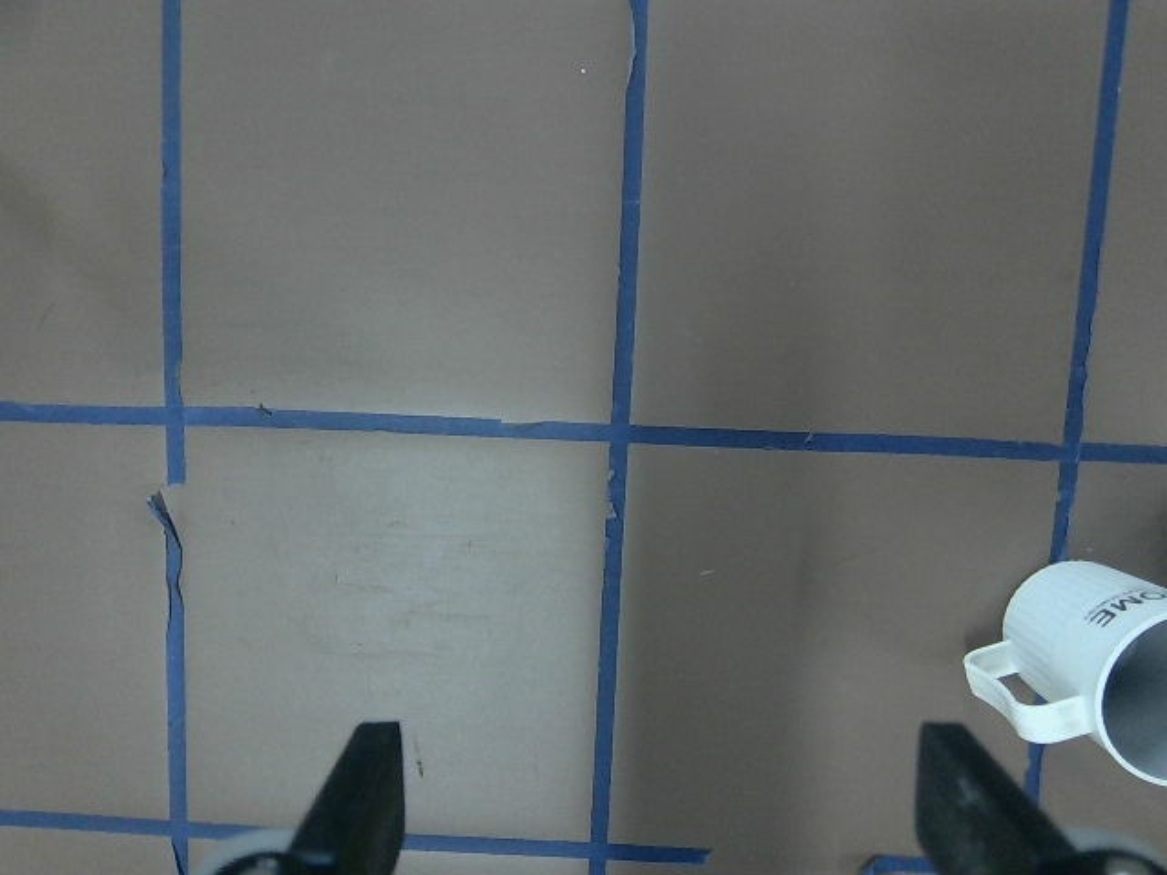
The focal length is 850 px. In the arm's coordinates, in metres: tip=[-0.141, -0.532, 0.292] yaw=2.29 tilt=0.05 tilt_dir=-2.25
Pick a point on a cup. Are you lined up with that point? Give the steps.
Cup: at (1084, 637)
Where the gripper would land: (621, 513)
Gap right in the picture ≈ 0.209 m
Gap up in the picture ≈ -0.049 m
Picture right, in the arm's axes = (cos(yaw), sin(yaw)) = (cos(2.29), sin(2.29)) = (-0.659, 0.752)
Picture up, in the arm's axes = (-sin(yaw), cos(yaw)) = (-0.752, -0.659)
Move = gap right · picture right + gap up · picture up = 0.209 · (-0.659, 0.752) + (-0.049) · (-0.752, -0.659) = (-0.101, 0.189) m
New position = tip + move = (-0.141, -0.532) + (-0.101, 0.189) = (-0.242, -0.343) m
Length of the move = √((-0.101)² + 0.189²) = 0.214 m
Lined up (within 0.02 m)? 0.214 ≥ 0.02, so no
